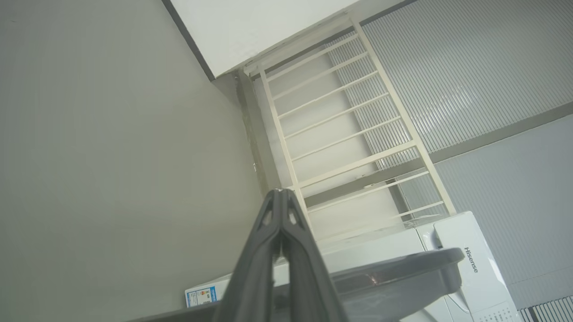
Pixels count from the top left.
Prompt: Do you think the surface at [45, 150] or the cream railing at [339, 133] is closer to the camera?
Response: the surface at [45, 150]

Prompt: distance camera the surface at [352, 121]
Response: 51.5 inches

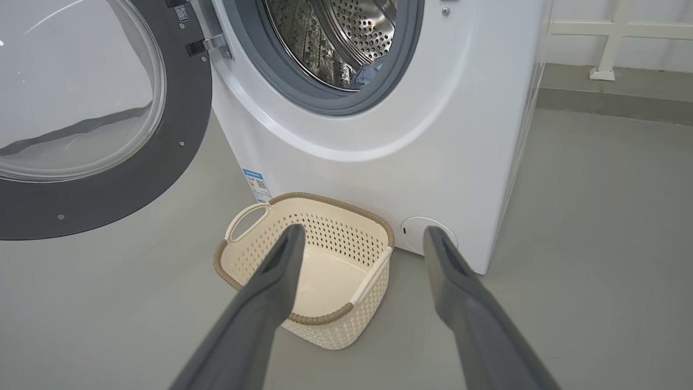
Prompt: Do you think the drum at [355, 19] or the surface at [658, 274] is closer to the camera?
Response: the surface at [658, 274]

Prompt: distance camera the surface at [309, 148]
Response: 21.8 inches

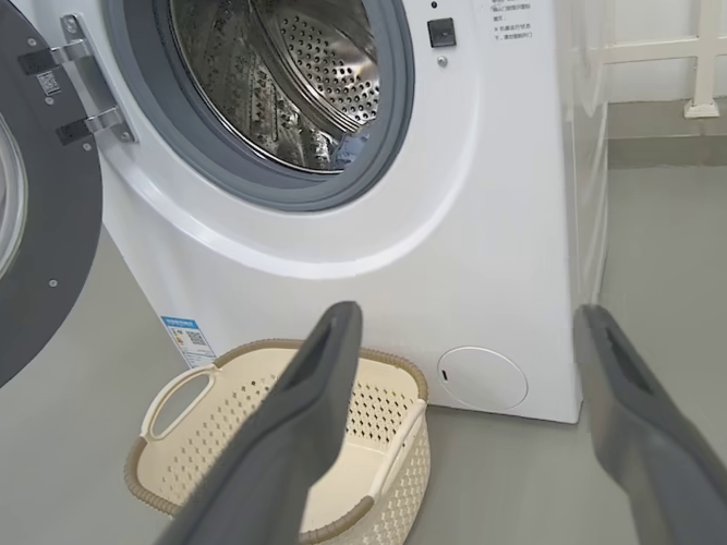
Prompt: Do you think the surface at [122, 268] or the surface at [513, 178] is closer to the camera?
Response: the surface at [513, 178]

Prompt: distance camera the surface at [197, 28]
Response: 24.8 inches

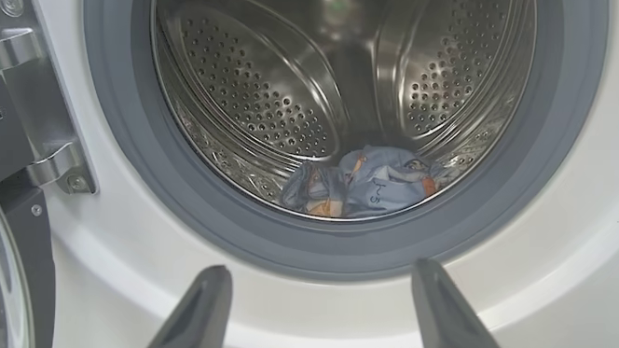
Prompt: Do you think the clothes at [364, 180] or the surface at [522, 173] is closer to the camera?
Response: the surface at [522, 173]

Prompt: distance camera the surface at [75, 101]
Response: 11.9 inches

